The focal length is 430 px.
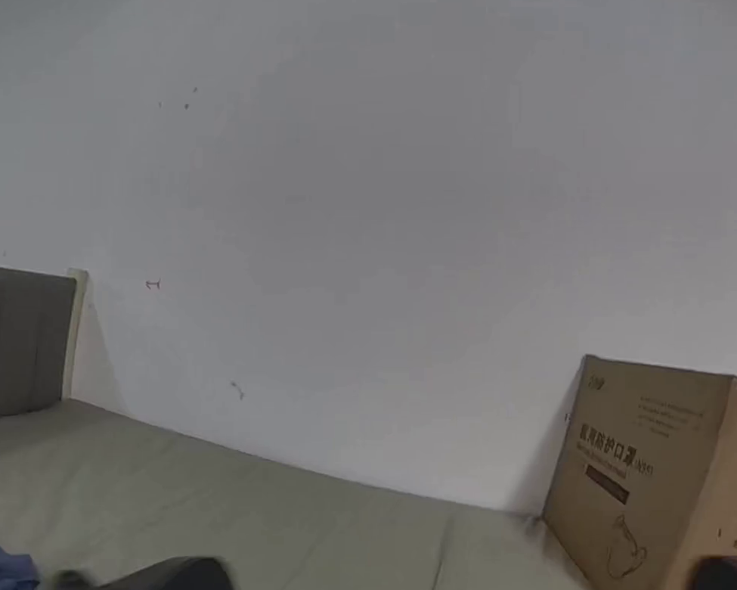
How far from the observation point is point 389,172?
45.64 inches

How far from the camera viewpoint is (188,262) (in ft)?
3.840

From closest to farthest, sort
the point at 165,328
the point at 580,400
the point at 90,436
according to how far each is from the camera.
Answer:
1. the point at 90,436
2. the point at 580,400
3. the point at 165,328

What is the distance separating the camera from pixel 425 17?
119.5 cm

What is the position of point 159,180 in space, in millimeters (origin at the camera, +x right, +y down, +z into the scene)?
(-636, -356, 1199)

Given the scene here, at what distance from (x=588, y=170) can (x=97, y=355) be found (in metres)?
1.556

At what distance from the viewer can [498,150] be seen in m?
1.145

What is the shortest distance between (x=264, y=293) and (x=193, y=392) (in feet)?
1.116

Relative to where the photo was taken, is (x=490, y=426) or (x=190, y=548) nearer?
(x=190, y=548)

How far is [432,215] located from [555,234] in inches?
13.72

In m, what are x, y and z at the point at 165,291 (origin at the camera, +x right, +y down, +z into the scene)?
(-0.585, -0.026, 1.167)

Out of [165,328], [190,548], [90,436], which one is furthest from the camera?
[165,328]

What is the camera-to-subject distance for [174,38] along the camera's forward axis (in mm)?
1245

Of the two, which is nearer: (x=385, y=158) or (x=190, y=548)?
(x=190, y=548)

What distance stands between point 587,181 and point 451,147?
16.02 inches

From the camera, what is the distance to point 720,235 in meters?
1.072

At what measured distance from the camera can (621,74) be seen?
1138 millimetres

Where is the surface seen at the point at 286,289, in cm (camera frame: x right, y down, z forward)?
(-22.1, -1.8, 114.8)

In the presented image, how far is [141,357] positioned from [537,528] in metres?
1.206

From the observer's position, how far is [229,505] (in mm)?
768

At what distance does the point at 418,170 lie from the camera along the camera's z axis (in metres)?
1.155

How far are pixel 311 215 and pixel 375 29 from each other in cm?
63.1

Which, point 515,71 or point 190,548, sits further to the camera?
point 515,71
